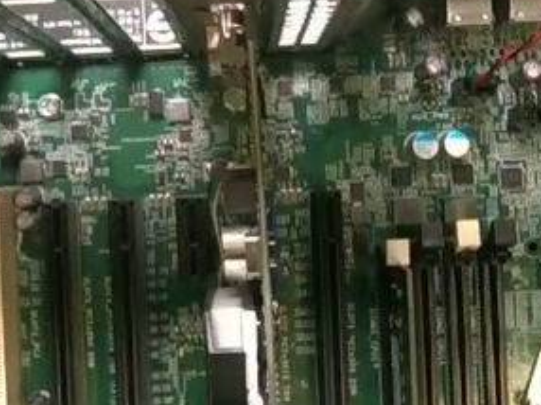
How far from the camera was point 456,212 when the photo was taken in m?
0.228

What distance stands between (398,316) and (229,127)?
0.077 meters

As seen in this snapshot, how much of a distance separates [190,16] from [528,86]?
0.371 feet

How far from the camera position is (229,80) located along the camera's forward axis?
230 mm

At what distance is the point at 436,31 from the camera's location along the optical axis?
0.231 metres

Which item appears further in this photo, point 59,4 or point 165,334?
point 165,334

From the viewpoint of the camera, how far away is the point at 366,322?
9.23 inches

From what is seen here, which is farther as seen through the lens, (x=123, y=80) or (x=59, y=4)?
(x=123, y=80)

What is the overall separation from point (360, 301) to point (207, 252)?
5.0cm

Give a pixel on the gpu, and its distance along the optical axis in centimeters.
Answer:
[252, 269], 17.8 centimeters

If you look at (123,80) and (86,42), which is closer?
(86,42)

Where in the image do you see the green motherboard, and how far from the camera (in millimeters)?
[523, 175], 234 millimeters

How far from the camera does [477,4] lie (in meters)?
0.217

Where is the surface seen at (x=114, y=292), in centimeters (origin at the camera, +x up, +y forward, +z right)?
(-2.8, 23.1, -4.9)

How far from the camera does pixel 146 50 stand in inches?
8.90

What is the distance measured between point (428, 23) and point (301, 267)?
8.4 cm

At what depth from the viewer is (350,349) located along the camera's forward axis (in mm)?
234

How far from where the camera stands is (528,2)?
0.710 ft

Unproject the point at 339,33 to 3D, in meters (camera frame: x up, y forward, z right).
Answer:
(0.047, 0.207, 0.019)
